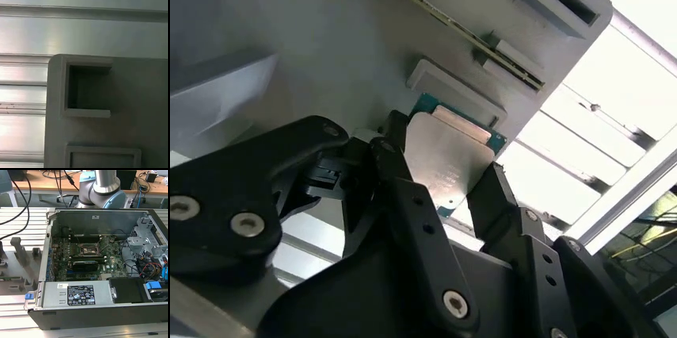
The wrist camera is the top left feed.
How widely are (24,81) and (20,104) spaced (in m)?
0.018

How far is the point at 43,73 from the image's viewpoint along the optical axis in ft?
0.665

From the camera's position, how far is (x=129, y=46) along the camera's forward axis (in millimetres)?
203

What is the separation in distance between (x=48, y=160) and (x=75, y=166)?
25mm

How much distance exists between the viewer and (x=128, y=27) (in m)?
0.205

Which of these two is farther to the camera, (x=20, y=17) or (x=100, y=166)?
(x=20, y=17)

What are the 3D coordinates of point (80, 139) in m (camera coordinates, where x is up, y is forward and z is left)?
(-0.044, 0.192, 0.003)

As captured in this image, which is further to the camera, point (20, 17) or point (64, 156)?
point (20, 17)

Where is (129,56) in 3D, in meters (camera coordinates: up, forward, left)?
(0.022, 0.202, -0.038)

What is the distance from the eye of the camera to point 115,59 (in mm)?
197

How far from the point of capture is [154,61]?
197 millimetres

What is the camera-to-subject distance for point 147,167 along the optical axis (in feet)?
0.627

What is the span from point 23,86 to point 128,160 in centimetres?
10.3

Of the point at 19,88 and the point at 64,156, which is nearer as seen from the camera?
the point at 64,156

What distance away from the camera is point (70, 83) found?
0.173m

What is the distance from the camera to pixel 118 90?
195mm

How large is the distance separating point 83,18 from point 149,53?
6.1 centimetres

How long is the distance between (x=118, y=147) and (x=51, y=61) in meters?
0.087

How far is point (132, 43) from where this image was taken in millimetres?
203

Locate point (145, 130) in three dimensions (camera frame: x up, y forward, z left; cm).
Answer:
(-3.8, 19.3, -5.0)

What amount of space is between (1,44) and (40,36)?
3.2 centimetres
